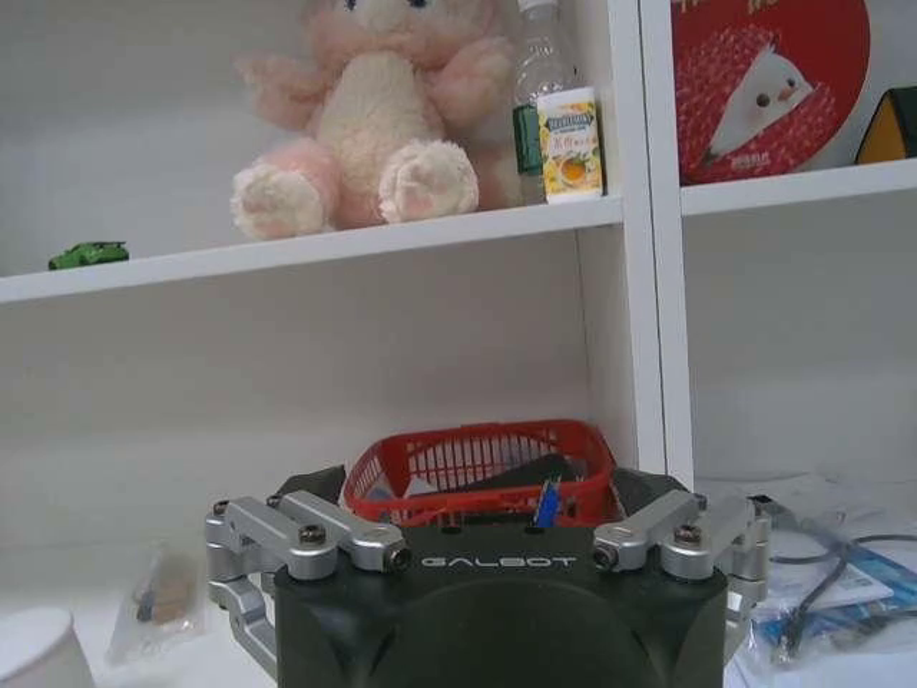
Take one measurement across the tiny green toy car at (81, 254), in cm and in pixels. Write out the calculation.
True size: about 7.3 cm
Edges: (49, 259), (125, 249)
Size in pixels = sqrt((125 - 49)^2 + (259 - 249)^2) = 77 px
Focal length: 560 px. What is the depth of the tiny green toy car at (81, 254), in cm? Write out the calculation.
Depth = focal length * true size / size in pixels = 560 * 7.3 / 77 = 53.1 cm
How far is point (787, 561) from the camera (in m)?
0.445
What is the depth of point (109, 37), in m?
0.606
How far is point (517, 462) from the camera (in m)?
0.648
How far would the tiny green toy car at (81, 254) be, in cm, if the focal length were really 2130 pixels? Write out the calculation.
Depth = focal length * true size / size in pixels = 2130 * 7.3 / 77 = 201.9 cm
